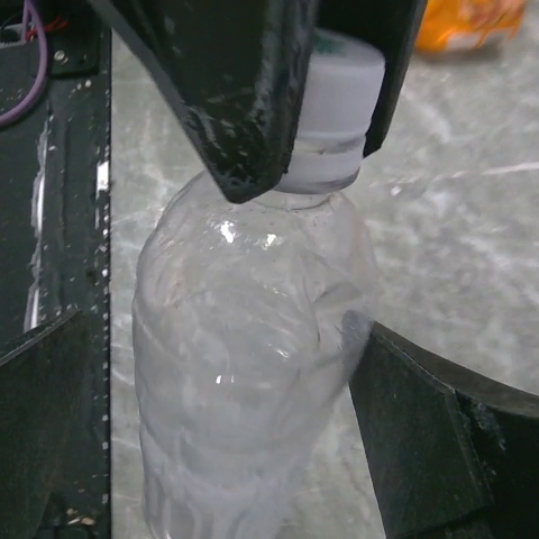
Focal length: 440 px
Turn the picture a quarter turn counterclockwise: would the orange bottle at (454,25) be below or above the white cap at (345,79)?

Above.

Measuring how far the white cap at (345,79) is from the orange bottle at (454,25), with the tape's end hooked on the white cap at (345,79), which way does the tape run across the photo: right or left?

Right.

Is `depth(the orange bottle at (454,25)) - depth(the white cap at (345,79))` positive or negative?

Positive.

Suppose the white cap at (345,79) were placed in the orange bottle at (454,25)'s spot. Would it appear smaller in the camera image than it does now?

Yes.

